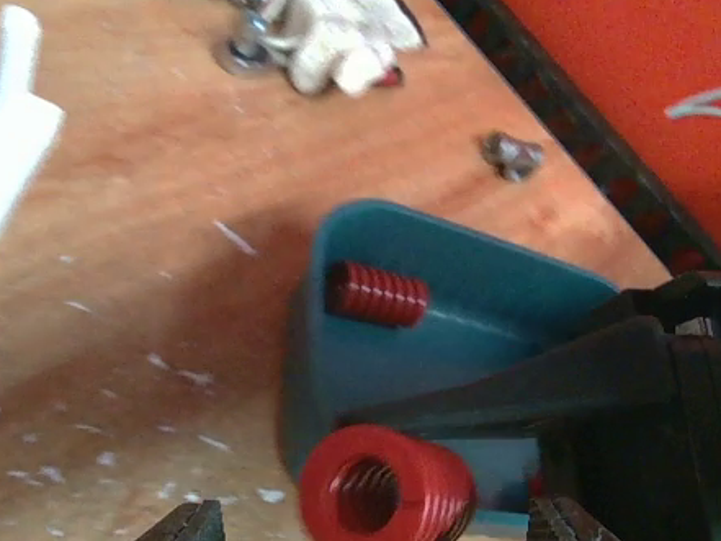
- proximity winner point (x=98, y=312) vs point (x=309, y=156): point (x=98, y=312)
- point (x=689, y=210) depth: 653 mm
- Euclidean point (x=519, y=368)–point (x=291, y=33): 372 mm
